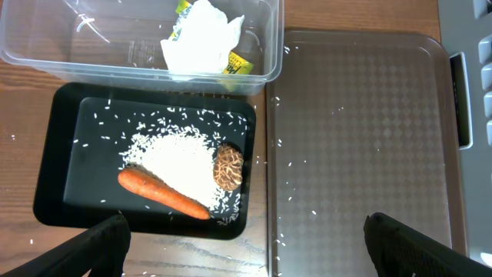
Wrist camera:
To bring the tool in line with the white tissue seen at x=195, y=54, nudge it left.
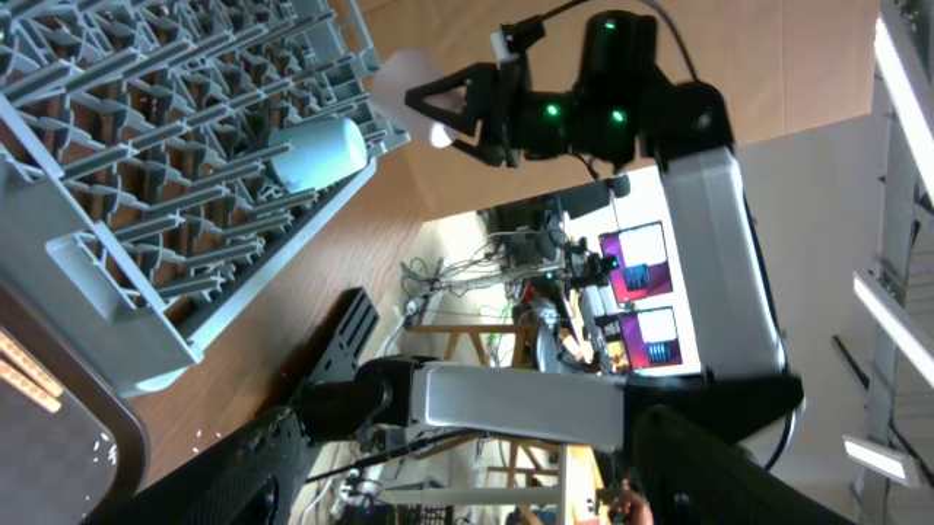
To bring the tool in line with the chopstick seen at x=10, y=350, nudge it left.
